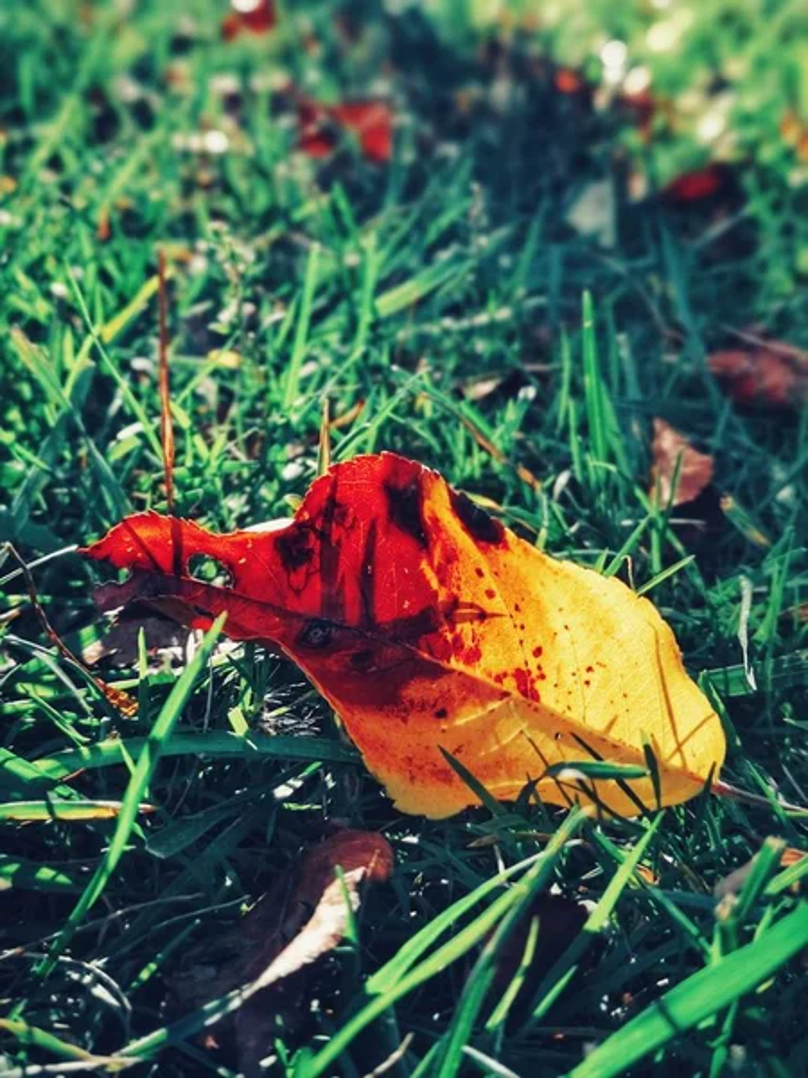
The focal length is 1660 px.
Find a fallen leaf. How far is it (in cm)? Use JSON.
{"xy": [446, 642], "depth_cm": 20.8}
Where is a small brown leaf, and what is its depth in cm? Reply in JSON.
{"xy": [284, 940], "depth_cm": 19.7}
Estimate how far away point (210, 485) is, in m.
0.24
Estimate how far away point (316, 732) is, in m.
0.22
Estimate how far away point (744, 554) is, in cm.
24.8
